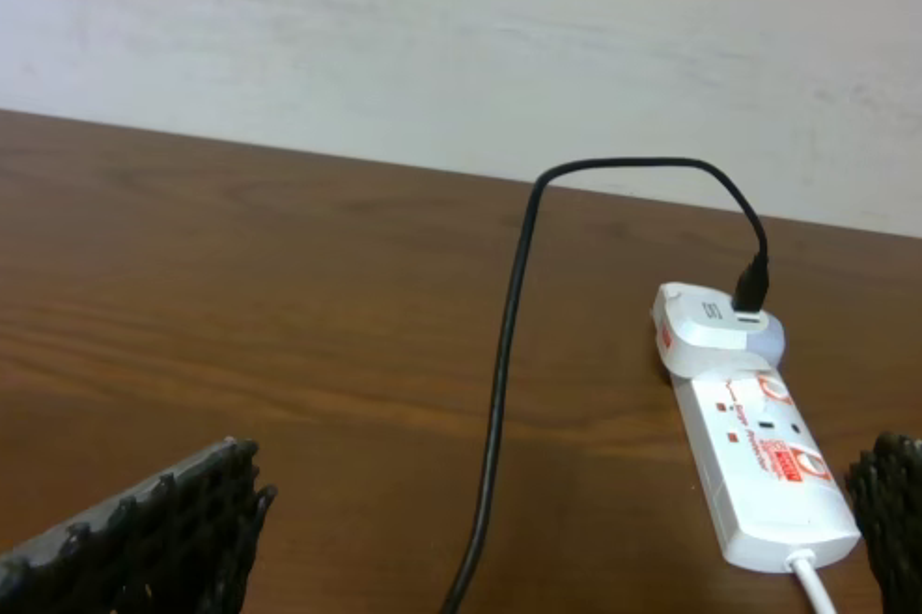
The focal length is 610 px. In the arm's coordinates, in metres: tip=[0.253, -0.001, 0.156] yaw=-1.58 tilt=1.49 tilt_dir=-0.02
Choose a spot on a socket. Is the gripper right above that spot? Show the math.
Socket: at (758, 450)
Going straight down, the gripper lands: below the picture
Offset right in the picture ≈ 0.128 m
Offset up in the picture ≈ 0.161 m
Picture right, in the arm's axes = (cos(yaw), sin(yaw)) = (cos(-1.58), sin(-1.58)) = (-0.009, -1.000)
Picture up, in the arm's axes = (-sin(yaw), cos(yaw)) = (1.000, -0.009)
Move = offset right * picture right + offset up * picture up = 0.128 * (-0.009, -1.000) + 0.161 * (1.000, -0.009) = (0.160, -0.129) m
New position = tip + move = (0.253, -0.001) + (0.160, -0.129) = (0.413, -0.130) m
Distance to move = sqrt(0.160^2 + (-0.129)^2) = 0.206 m
Lined up (within 0.02 m)? 0.206 >= 0.02, so no
